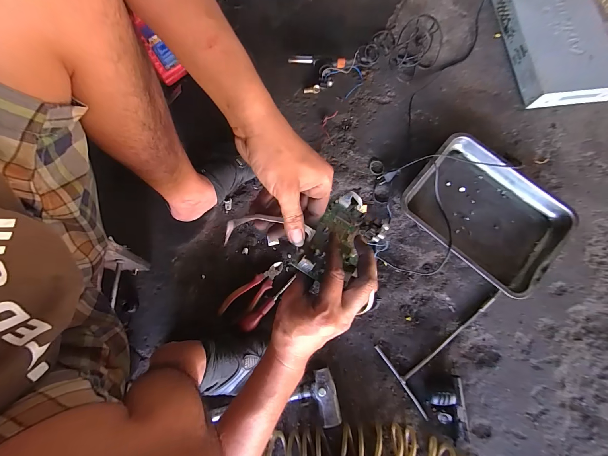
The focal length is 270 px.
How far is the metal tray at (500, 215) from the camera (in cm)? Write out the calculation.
Edges: (423, 166), (550, 262)
Real span ≈ 38.5 cm
Apparent span = √((550 - 423)² + (262 - 166)²) = 159 px
Depth = focal length · real span / apparent span = 270 · 38.5 / 159 = 65.4 cm
